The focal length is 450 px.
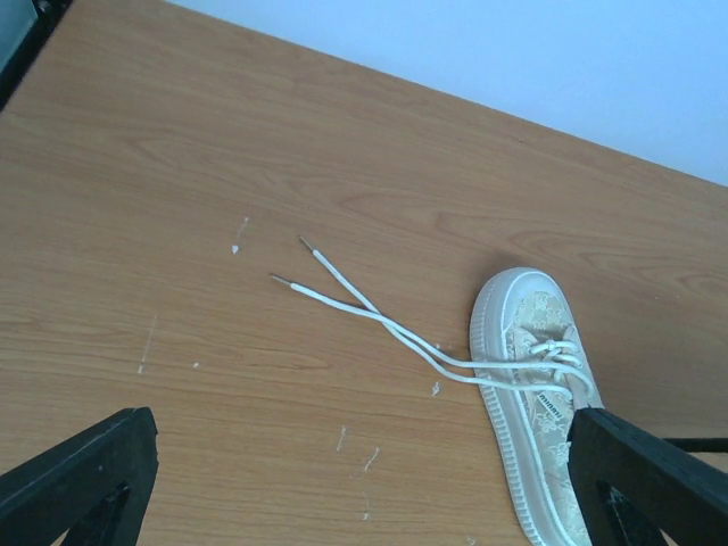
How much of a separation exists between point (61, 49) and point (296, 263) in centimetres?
31.7

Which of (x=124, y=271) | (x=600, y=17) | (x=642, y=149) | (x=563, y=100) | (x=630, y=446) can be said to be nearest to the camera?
(x=630, y=446)

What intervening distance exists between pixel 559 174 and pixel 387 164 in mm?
239

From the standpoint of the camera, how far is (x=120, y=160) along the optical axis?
40.2 cm

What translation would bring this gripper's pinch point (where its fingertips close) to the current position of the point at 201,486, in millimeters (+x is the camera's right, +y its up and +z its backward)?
(-114, -117, -221)

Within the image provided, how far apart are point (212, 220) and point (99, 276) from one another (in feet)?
0.339

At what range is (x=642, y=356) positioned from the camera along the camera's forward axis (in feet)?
1.591

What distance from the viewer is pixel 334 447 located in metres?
0.354

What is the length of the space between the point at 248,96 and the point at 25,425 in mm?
360

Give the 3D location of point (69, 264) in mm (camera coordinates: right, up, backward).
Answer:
(-232, 9, -353)

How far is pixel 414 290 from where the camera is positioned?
435 millimetres

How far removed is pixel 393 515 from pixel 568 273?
0.325 meters

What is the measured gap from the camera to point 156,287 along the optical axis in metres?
0.365

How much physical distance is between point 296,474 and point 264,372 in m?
0.082

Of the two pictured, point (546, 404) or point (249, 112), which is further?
point (249, 112)

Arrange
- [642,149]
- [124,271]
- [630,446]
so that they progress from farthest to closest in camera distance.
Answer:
[642,149]
[124,271]
[630,446]

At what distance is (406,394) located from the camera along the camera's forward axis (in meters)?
0.389

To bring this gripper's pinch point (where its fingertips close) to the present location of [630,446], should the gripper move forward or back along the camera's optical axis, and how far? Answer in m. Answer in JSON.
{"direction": "back", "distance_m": 0.022}

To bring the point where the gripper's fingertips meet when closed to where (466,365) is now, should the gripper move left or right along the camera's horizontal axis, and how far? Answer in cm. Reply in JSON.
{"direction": "right", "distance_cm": 9.7}

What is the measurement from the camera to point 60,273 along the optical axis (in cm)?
34.8

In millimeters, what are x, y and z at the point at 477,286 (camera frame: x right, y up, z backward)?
(121, -11, -459)

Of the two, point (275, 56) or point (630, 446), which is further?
point (275, 56)

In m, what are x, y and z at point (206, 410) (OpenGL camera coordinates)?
(-0.117, -0.103, -0.338)

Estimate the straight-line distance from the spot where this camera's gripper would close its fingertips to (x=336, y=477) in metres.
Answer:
0.279

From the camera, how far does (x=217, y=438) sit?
332mm

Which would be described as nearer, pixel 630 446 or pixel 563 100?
pixel 630 446

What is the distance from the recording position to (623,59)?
1.653ft
